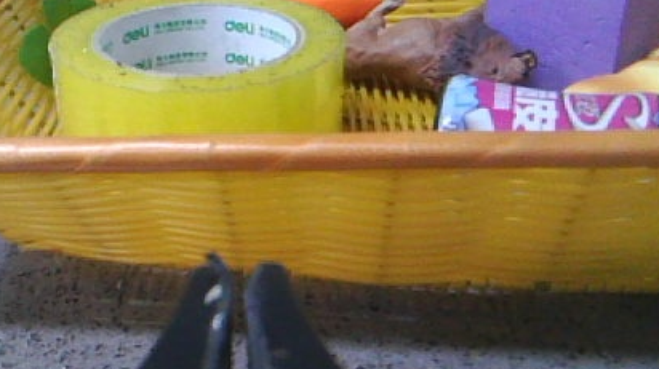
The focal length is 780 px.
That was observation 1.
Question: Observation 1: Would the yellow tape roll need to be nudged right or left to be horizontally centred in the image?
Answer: Right

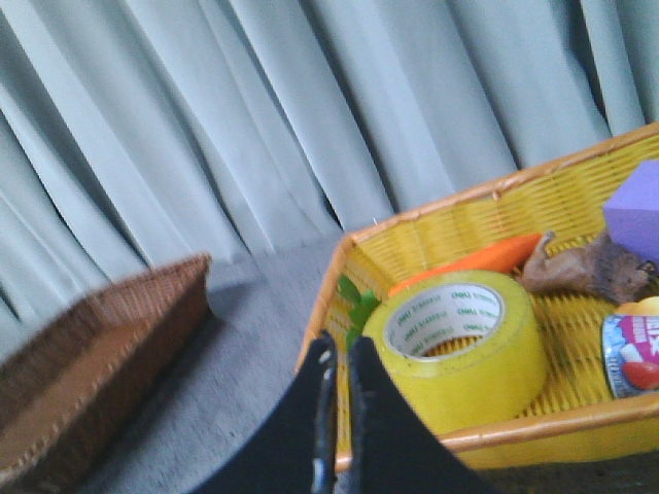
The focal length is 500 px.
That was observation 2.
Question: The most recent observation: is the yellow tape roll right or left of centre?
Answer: Right

